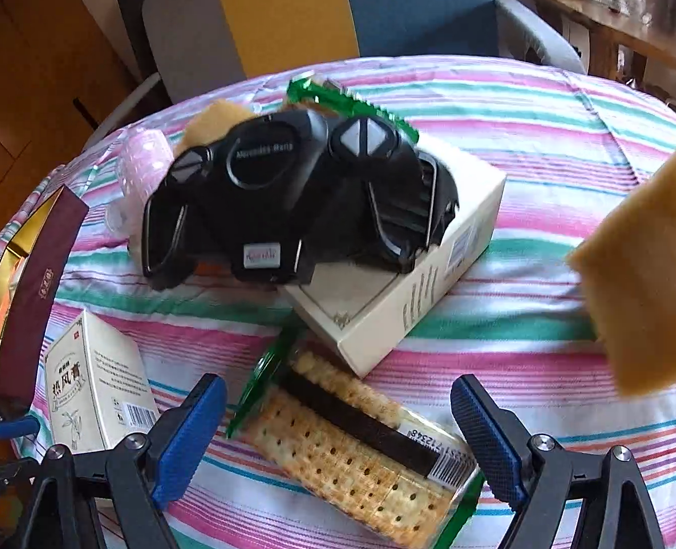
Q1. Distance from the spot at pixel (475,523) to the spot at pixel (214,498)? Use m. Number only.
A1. 0.116

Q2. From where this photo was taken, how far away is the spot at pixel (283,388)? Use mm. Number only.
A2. 123

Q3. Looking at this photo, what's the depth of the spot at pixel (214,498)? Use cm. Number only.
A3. 11.0

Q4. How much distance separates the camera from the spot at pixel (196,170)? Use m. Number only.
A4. 0.094

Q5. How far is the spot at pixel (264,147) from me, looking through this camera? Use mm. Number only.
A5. 88

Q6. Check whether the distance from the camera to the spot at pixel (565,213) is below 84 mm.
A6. no

